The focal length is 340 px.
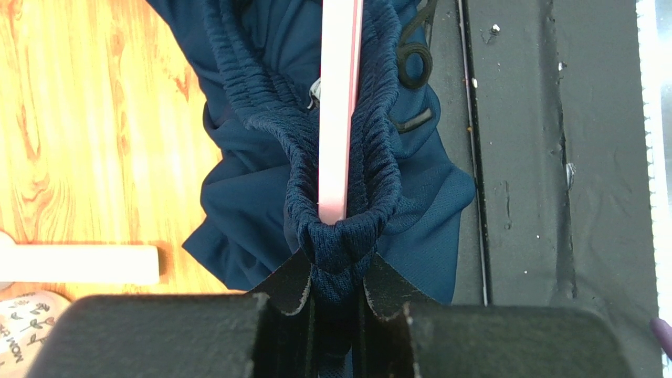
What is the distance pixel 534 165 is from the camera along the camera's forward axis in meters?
0.259

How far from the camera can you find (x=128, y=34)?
30.0 cm

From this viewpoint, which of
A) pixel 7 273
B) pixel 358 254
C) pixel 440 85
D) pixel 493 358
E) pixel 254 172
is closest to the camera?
pixel 493 358

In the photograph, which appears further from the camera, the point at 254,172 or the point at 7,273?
the point at 7,273

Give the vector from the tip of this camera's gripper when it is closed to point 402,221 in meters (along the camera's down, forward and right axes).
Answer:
(0.000, 0.074, 0.041)

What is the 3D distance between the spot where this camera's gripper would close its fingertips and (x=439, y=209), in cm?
10.8

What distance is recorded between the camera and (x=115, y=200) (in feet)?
1.011

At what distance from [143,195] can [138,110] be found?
7.6cm

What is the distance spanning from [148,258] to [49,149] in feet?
0.492

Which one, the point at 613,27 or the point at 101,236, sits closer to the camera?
the point at 613,27

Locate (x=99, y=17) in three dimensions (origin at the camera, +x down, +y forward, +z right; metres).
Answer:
(-0.157, 0.303, -0.217)

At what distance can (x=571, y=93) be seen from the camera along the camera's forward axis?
25.2 cm

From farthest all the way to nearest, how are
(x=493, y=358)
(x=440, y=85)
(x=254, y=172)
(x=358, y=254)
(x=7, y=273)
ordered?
1. (x=7, y=273)
2. (x=440, y=85)
3. (x=254, y=172)
4. (x=358, y=254)
5. (x=493, y=358)

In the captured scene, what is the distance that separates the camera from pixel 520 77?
0.847 feet

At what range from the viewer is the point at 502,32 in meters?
0.259

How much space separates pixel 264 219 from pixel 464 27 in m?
0.215

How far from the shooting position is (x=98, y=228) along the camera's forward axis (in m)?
0.311

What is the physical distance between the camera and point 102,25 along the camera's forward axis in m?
0.303

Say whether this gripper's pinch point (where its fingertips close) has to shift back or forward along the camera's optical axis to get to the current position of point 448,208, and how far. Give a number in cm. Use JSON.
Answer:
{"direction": "forward", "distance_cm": 8.6}

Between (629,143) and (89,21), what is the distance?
1.503 feet

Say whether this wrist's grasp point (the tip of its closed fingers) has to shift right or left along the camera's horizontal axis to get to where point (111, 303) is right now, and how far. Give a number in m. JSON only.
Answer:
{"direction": "left", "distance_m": 0.022}

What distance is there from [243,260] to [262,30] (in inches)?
6.71

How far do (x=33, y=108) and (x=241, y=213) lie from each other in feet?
0.803

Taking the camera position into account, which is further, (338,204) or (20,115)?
(20,115)

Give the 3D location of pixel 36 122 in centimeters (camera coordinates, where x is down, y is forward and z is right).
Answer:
(-6.6, 31.5, -28.5)

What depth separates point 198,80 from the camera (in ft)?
0.888

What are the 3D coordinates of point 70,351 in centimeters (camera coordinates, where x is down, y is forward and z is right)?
(1.4, 3.1, -2.4)
